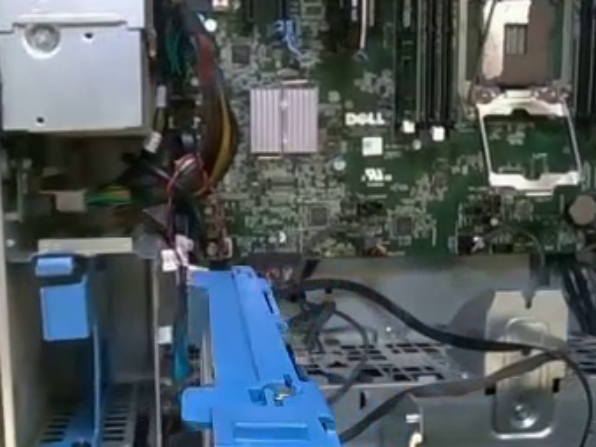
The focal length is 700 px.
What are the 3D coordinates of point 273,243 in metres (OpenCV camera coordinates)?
(-0.018, 0.014, 0.482)

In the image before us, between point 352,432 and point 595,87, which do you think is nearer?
point 352,432

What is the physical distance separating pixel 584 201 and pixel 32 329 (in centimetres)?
38.1

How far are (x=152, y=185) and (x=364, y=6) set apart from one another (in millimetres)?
157

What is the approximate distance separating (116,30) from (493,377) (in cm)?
28.3

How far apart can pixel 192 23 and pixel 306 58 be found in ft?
0.336

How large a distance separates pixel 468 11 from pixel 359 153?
0.387 feet

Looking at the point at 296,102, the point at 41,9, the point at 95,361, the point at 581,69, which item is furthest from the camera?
the point at 581,69

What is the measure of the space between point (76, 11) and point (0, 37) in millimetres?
36

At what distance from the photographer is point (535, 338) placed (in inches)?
16.83

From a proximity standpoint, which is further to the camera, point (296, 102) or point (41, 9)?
point (296, 102)

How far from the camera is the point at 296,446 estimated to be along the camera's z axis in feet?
0.371

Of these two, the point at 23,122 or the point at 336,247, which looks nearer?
the point at 23,122

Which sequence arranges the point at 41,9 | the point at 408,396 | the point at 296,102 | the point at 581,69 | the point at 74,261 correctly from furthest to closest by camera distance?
1. the point at 581,69
2. the point at 296,102
3. the point at 408,396
4. the point at 74,261
5. the point at 41,9

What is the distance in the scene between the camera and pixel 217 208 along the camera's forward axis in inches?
18.54

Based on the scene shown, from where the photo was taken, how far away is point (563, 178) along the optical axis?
480 mm

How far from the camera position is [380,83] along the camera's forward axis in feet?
1.585

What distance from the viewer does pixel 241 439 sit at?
114 mm

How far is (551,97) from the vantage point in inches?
19.71

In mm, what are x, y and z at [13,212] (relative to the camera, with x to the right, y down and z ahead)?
(-135, -6, 317)

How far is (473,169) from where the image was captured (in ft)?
1.640

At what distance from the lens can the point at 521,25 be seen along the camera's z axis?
0.495 meters

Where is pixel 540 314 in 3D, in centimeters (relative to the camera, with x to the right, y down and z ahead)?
(13.9, 5.3, 42.7)
